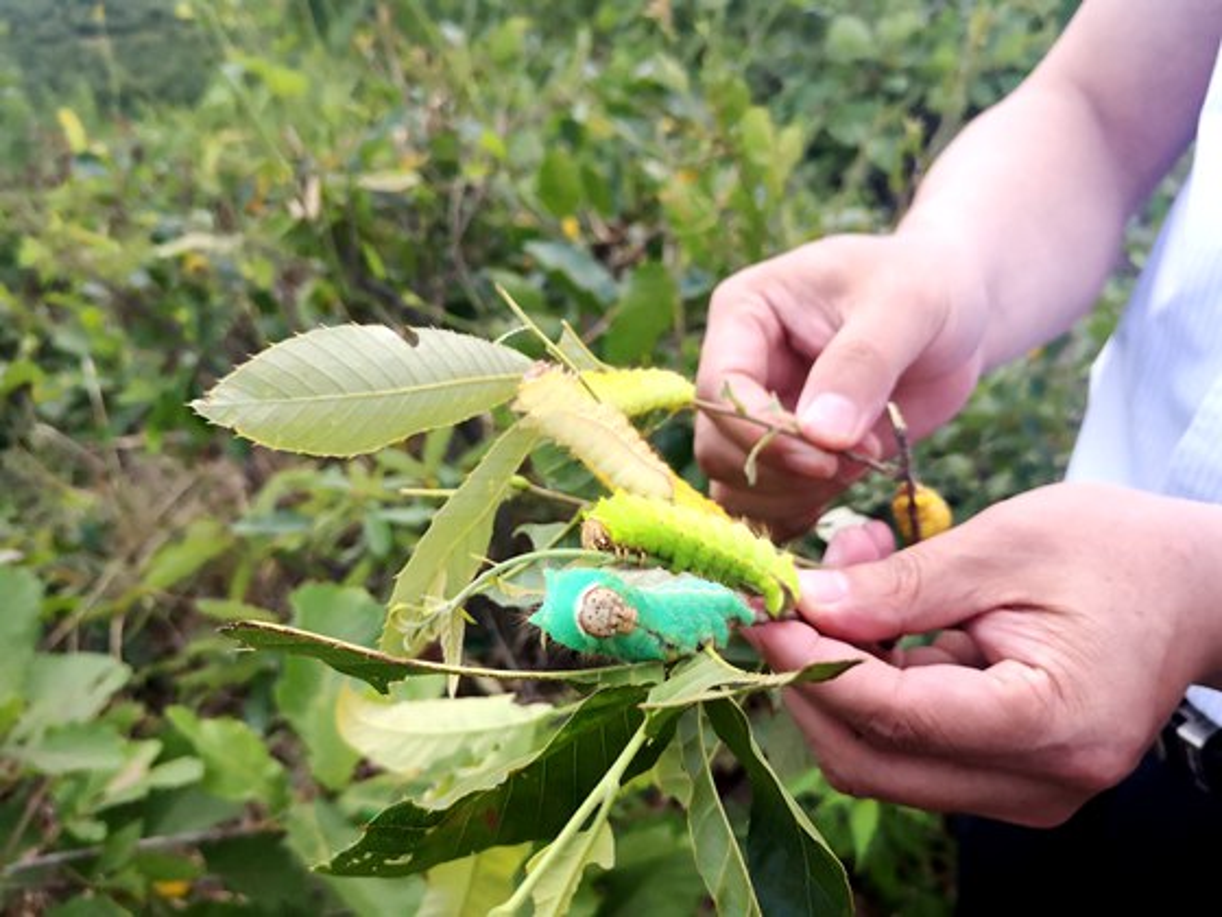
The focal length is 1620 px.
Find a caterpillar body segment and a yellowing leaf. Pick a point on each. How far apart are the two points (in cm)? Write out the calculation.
Caterpillar body segment: at (638, 612), depth ≈ 45.1 cm
Yellowing leaf: at (363, 387), depth ≈ 44.2 cm
Gap across the image ≈ 9.7 cm
Depth gap = 45.1 - 44.2 = 0.9 cm
Distance = √(gap across the image² + depth gap²) = √(9.7² + 0.9²) = 9.7 cm
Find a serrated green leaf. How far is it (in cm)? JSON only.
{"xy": [409, 669], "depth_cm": 41.5}
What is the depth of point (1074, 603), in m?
0.51
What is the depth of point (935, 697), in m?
0.50
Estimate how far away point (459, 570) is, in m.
0.47
